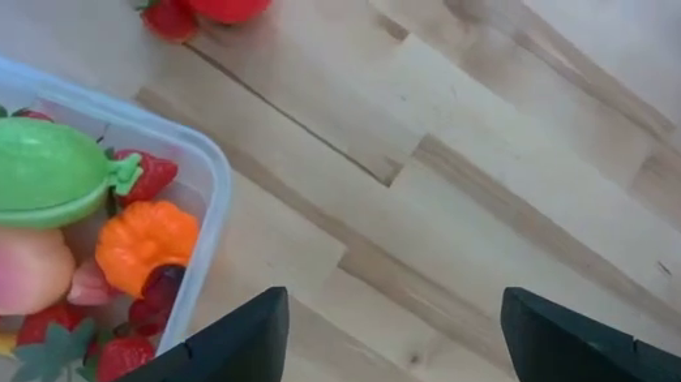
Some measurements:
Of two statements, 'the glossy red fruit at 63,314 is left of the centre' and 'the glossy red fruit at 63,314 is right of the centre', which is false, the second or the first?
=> the second
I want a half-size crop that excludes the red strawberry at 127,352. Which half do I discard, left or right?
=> left
